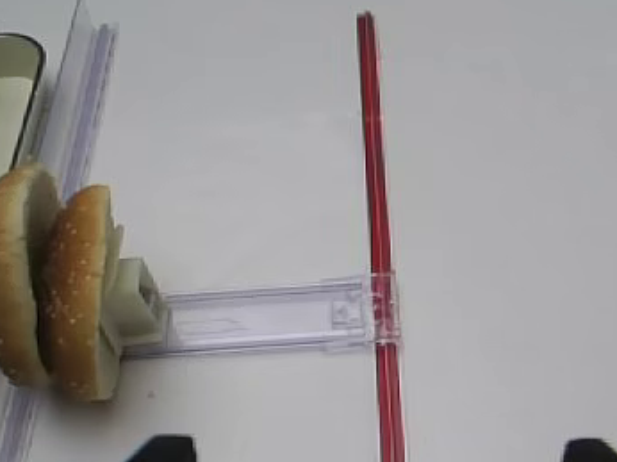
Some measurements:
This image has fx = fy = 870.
> So how far away from us is the spot at pixel (580, 29) in this picture? I need it in inches.
~20.4 in
> Estimate how far from the lens the spot at pixel (327, 452) is. I need it in inches.
~14.3 in
> Let me check the distance from the spot at pixel (569, 405) to the spot at pixel (491, 284). I need it in inches.
~2.8 in
> what depth is the spot at pixel (475, 211) at
I need it in inches.
~17.1 in
> Give me the direct distance from the spot at pixel (116, 382) to the spot at pixel (327, 452). I need it in inches.
~3.9 in
